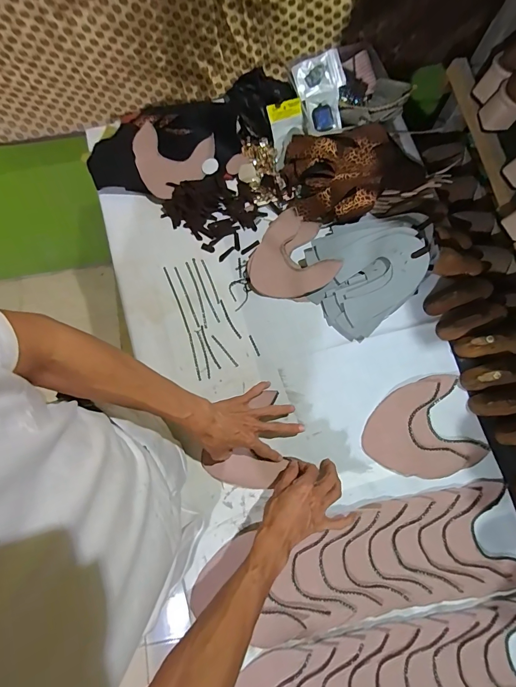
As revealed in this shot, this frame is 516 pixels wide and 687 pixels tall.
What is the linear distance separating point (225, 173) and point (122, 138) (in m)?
0.228

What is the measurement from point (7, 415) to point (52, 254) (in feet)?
4.531

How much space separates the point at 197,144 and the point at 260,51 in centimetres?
28.3

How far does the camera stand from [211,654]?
1.194 ft

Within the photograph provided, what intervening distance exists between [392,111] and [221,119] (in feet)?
1.148

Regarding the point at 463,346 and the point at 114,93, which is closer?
the point at 463,346

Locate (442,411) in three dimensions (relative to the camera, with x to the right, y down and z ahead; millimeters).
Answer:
(336, 125, 637)

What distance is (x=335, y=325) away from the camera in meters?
0.674

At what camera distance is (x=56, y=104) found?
840mm

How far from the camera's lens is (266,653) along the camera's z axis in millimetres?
552

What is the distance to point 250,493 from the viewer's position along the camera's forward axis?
612 mm

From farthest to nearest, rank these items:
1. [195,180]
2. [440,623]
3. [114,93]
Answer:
1. [114,93]
2. [195,180]
3. [440,623]

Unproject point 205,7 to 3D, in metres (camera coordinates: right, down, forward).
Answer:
(-0.104, -0.669, 0.697)

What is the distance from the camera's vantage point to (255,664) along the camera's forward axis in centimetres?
54.9

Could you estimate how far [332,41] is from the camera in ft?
2.612

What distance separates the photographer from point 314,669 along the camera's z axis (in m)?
0.547

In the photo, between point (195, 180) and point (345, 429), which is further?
point (195, 180)

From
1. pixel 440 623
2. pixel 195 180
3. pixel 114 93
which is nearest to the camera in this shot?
pixel 440 623

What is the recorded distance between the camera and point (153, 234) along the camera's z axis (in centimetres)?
72.5

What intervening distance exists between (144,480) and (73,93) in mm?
907

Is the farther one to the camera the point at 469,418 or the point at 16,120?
the point at 16,120

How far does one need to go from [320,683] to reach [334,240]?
2.437ft

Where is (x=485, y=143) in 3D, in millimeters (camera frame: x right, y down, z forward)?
(424, -373, 651)
